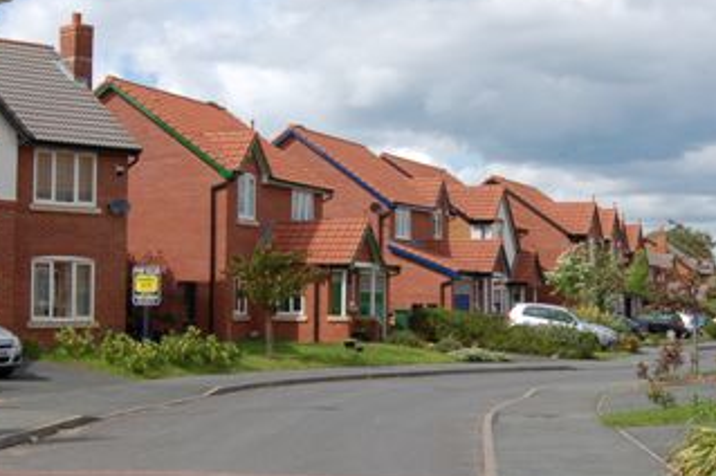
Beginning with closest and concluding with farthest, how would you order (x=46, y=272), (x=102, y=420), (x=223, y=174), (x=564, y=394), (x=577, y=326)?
1. (x=102, y=420)
2. (x=564, y=394)
3. (x=46, y=272)
4. (x=223, y=174)
5. (x=577, y=326)

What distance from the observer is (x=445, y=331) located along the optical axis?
51.3m

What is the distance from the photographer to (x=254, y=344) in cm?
4281

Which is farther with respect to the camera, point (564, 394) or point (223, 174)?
point (223, 174)

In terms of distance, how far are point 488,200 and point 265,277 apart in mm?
34245

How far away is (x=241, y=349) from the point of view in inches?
1596

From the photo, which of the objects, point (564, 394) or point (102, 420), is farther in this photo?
point (564, 394)

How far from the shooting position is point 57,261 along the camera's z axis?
36682 millimetres

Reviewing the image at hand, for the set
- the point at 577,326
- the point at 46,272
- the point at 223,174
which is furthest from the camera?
the point at 577,326

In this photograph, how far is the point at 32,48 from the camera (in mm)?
41925

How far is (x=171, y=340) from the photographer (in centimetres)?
3478

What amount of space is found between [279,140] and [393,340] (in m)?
16.5

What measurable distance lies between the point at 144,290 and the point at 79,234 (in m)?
4.96

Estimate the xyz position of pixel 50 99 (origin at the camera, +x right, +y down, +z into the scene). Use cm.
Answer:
(-885, -398, 3881)

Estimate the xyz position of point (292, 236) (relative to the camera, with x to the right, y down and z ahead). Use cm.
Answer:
(-233, -4, 4832)

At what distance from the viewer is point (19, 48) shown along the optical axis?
136ft

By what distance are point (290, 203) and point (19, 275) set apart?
15.2 metres

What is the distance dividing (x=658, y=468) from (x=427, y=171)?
61.5 m

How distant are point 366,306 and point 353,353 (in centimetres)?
878

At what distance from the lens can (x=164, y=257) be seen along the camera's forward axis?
44928 mm

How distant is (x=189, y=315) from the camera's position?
144 ft

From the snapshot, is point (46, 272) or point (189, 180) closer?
point (46, 272)

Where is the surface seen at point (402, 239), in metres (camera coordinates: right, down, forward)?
(2.08, 0.05, 62.37)
